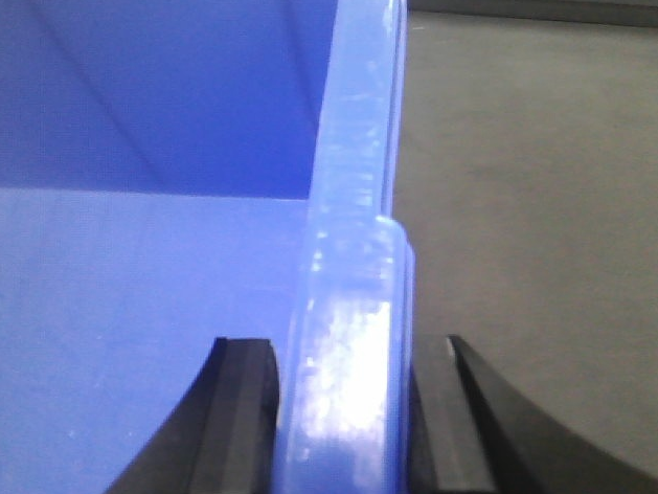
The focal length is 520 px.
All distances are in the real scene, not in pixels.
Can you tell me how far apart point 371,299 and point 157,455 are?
4.9 cm

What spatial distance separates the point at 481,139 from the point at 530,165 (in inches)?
3.10

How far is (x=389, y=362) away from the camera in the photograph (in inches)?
3.88

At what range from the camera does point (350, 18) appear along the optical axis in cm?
15.2

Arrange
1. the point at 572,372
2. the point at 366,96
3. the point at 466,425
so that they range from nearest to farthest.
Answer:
the point at 466,425 → the point at 366,96 → the point at 572,372

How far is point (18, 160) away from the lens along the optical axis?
30.4cm

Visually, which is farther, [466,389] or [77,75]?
[77,75]

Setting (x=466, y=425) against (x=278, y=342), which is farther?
(x=278, y=342)

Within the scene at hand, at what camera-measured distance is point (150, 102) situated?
254 millimetres

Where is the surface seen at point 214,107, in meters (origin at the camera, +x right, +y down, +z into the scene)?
(-0.056, -0.069, 0.254)

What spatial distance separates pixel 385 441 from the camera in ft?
0.301

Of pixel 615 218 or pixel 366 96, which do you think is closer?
pixel 366 96

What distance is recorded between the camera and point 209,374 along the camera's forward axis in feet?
0.321

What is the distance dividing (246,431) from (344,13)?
0.124 m

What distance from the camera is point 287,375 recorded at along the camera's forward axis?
0.101m

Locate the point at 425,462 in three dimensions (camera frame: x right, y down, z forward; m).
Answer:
(0.015, 0.033, 0.081)

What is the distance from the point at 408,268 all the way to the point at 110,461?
215mm

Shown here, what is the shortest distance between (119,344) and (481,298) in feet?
1.294

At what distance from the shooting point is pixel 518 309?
551 mm

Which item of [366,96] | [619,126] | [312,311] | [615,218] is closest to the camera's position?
[312,311]

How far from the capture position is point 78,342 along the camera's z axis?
0.944 ft

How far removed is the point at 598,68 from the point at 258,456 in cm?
91.8

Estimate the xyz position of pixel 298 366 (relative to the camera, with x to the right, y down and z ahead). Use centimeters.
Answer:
(-0.6, 2.3, 10.0)
